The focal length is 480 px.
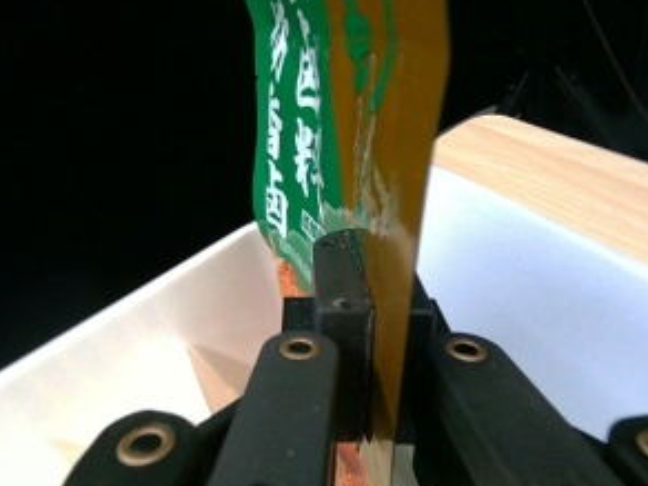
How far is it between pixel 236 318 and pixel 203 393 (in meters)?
0.042

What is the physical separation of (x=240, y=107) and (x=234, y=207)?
0.756 feet

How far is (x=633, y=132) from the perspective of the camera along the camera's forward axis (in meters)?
1.131

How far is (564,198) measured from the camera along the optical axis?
1.092ft

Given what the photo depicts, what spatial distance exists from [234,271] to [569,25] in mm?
1152

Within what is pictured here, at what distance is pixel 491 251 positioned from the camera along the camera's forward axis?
0.935 ft

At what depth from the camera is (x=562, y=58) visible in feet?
3.664

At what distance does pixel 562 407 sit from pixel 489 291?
0.234 ft

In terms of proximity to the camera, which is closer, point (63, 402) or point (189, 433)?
point (189, 433)

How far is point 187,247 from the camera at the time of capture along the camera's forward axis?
1094mm

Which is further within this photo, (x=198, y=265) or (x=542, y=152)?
(x=542, y=152)

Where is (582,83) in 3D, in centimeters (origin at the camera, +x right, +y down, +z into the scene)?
(60.1, -37.3, 113.6)

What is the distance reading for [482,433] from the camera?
0.182 ft

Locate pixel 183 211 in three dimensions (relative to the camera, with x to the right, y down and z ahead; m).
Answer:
(-0.309, -0.068, 1.044)

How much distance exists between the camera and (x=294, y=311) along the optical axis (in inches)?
3.68

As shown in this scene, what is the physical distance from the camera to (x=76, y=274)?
98.7 cm

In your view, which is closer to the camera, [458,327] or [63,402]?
[63,402]
